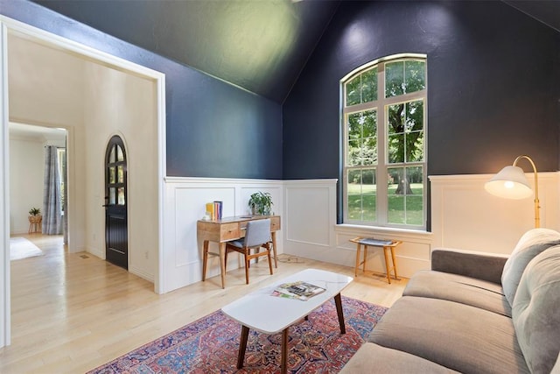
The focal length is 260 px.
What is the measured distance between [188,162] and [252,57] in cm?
170

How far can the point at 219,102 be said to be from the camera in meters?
3.56

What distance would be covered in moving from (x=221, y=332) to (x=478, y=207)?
288 cm

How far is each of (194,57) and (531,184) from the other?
382 centimetres

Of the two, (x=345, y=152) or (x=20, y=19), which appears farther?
(x=345, y=152)

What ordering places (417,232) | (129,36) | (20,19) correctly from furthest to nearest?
(417,232), (129,36), (20,19)

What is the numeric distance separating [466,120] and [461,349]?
2641mm

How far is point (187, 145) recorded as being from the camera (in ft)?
10.5

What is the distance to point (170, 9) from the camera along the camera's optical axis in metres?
2.66

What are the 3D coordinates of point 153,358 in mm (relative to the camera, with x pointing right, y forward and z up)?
(-843, 1766, -1143)

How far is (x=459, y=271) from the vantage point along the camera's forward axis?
82.0 inches

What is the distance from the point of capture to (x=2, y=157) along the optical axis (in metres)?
1.90

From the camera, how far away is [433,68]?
10.4 ft

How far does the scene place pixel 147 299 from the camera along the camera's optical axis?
2.72 m

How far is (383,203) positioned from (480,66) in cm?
188

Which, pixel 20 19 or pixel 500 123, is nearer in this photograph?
pixel 20 19

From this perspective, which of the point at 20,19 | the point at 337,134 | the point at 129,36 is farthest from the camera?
the point at 337,134

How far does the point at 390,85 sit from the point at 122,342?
400 centimetres

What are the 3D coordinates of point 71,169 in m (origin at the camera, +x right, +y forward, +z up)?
(-3.61, 4.58, 0.30)

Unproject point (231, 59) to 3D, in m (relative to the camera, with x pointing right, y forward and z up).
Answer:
(-0.63, 3.45, 1.65)

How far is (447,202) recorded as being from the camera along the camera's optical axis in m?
3.05

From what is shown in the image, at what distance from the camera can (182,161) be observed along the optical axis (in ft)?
10.3

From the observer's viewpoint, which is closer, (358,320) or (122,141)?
(358,320)
